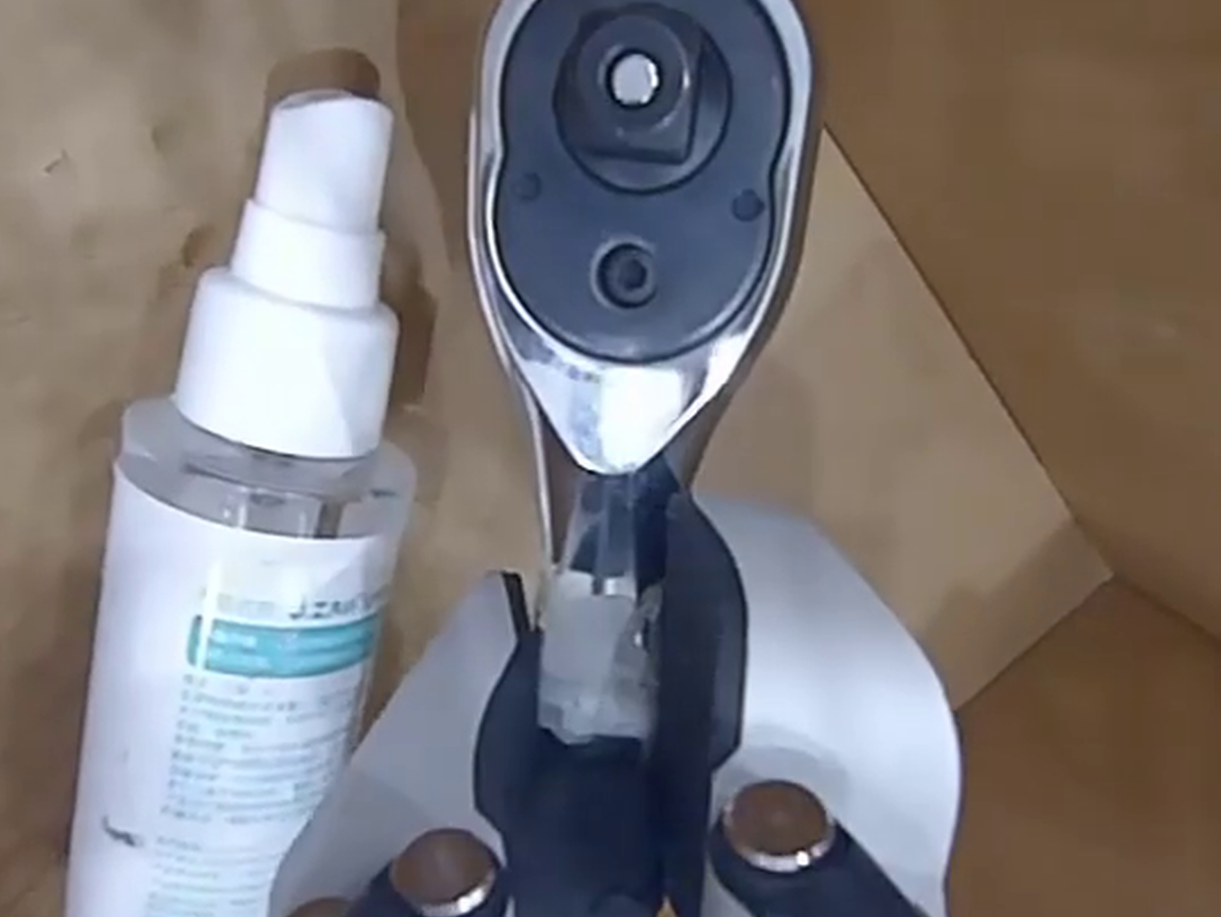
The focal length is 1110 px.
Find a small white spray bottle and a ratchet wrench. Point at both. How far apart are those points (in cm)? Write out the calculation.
Small white spray bottle: at (248, 604), depth ≈ 14.3 cm
Ratchet wrench: at (634, 196), depth ≈ 10.3 cm
Offset in the image plane ≈ 6.6 cm
Depth offset = 14.3 - 10.3 = 4.0 cm
Distance = sqrt(offset in the image plane^2 + depth offset^2) = sqrt(6.6^2 + 4.0^2) = 7.7 cm
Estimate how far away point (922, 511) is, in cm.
21.5
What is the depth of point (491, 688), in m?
0.106
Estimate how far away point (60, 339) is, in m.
0.158
